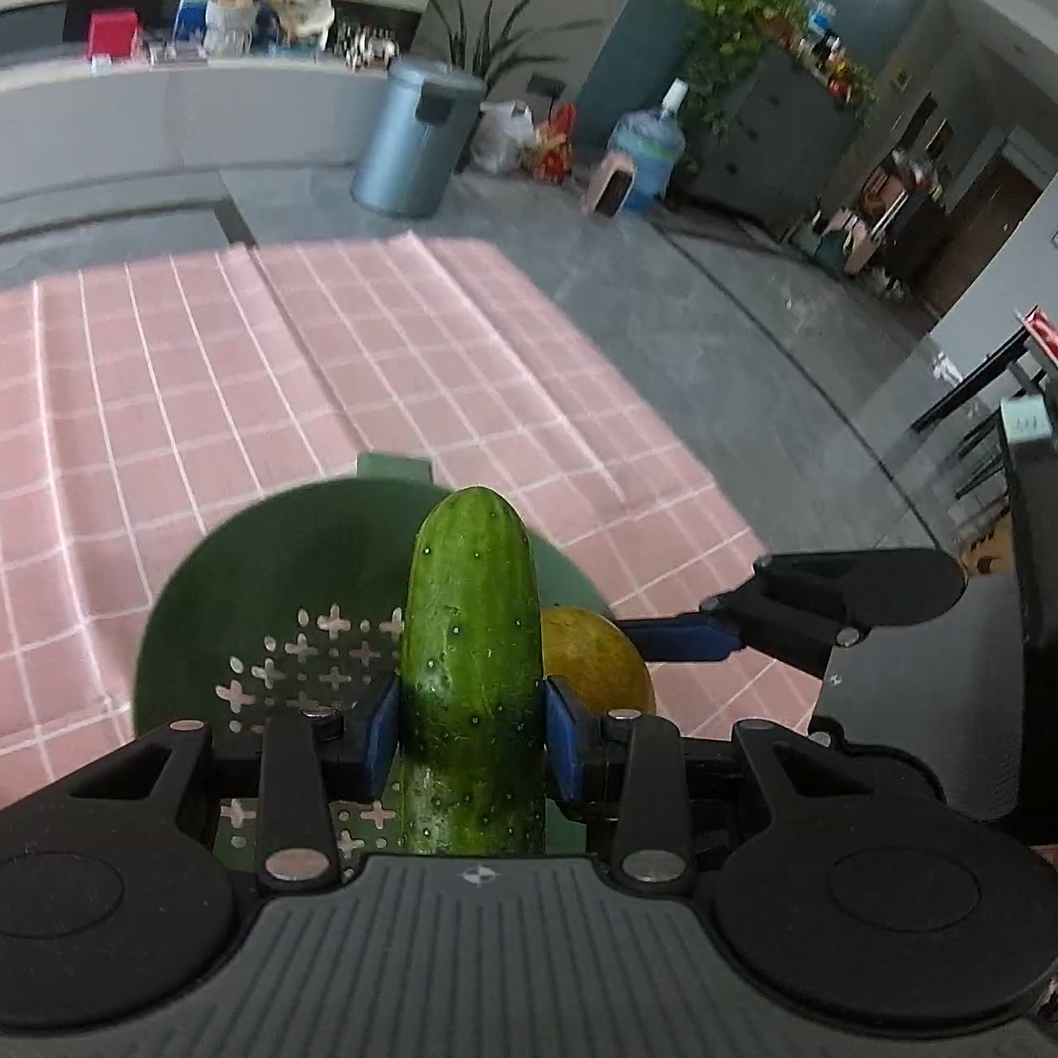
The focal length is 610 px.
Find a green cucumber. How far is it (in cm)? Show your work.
Pixel: (473, 644)
Endpoints: (399, 674), (542, 671)
Size in pixels = sqrt((542 - 399)^2 + (674 - 671)^2) = 143 px
Actual size: about 3.4 cm
Depth = focal length * actual size / size in pixels = 610 * 3.4 / 143 = 14.5 cm
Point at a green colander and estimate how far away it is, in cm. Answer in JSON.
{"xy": [247, 603], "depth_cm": 23.4}
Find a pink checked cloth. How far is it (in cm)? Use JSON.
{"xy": [68, 424], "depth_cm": 28.9}
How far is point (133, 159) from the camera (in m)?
1.101
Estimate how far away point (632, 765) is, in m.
0.085
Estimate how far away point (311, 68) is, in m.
1.150
